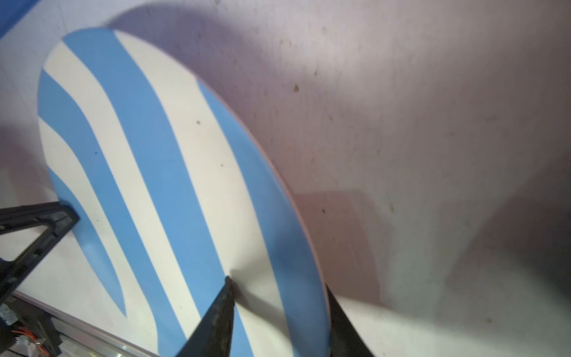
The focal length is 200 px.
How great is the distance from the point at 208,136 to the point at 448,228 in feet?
0.307

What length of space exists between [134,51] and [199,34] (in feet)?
0.081

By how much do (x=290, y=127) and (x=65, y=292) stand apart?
12.35 inches

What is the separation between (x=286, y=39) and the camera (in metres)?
0.071

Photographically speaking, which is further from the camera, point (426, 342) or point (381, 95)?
point (426, 342)

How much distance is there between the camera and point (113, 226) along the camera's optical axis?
0.128m

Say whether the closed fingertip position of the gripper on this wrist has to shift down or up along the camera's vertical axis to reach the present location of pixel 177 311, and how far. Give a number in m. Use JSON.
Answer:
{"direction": "down", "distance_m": 0.030}

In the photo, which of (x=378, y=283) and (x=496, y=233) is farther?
(x=378, y=283)

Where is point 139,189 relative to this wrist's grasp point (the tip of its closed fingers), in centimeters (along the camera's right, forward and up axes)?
(-6.8, 0.8, 4.4)

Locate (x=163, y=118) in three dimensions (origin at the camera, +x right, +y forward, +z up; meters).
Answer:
(-0.043, 0.078, 0.021)

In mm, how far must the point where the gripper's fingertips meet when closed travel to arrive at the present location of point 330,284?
29

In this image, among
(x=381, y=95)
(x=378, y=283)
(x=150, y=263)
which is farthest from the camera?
(x=150, y=263)

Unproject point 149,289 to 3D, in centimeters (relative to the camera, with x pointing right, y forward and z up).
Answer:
(-8.5, 13.6, -7.1)

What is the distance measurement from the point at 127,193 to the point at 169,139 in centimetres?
5.1

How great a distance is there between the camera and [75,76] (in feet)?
0.301

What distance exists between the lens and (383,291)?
0.089 m

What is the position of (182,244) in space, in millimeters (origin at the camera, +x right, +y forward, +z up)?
(-47, 103, -32)

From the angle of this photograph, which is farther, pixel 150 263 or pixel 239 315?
pixel 150 263

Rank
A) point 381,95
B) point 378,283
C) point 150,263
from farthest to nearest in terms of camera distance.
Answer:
point 150,263, point 378,283, point 381,95

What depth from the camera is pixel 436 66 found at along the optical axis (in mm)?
60

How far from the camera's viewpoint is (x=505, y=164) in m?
0.062

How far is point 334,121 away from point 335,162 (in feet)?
0.048

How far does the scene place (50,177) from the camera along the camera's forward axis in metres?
0.144

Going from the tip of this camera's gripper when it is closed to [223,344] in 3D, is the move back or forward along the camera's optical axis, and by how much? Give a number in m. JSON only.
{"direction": "back", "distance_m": 0.033}

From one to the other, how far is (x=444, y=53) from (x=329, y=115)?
36mm

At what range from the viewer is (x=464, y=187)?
67 millimetres

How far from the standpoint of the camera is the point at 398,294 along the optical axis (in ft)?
0.286
